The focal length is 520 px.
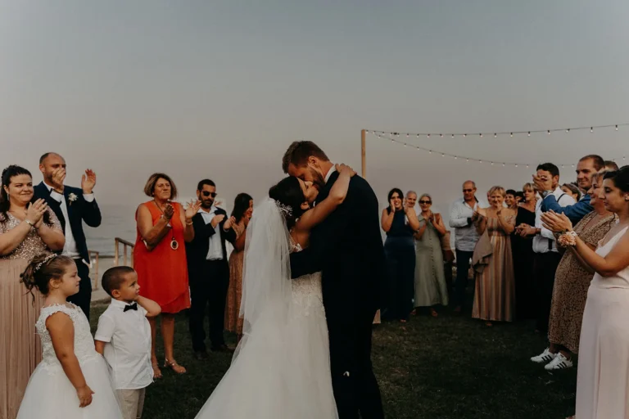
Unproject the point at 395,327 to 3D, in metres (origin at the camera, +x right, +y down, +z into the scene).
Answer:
(1.03, 1.52, 6.62)

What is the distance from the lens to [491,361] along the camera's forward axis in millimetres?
4992

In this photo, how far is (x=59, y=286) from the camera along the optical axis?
2725mm

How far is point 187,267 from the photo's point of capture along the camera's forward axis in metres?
4.99

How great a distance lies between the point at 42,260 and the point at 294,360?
1.47m

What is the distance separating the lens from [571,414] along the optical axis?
3.61 metres

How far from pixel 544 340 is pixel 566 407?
2.23 meters

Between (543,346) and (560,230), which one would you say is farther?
(543,346)

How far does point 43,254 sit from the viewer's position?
3.05m

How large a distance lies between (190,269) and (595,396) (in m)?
3.77

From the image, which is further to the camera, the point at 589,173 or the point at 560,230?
the point at 589,173

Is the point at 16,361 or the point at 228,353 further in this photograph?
the point at 228,353

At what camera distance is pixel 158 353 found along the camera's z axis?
5445 mm

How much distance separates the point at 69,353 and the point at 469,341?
4.47 m

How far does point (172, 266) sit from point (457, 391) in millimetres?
2637

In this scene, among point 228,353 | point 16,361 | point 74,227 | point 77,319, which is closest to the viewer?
point 77,319

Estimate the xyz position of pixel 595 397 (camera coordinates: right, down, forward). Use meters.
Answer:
(1.52, 1.02, 2.79)

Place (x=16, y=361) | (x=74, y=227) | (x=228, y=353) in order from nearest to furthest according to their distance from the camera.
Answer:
(x=16, y=361) → (x=74, y=227) → (x=228, y=353)

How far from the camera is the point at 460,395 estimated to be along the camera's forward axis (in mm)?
4012

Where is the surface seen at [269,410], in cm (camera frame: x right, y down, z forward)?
(-24, 107, 276)

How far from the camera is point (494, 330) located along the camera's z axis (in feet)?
21.1

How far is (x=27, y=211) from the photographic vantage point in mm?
3393

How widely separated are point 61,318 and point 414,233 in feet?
18.8
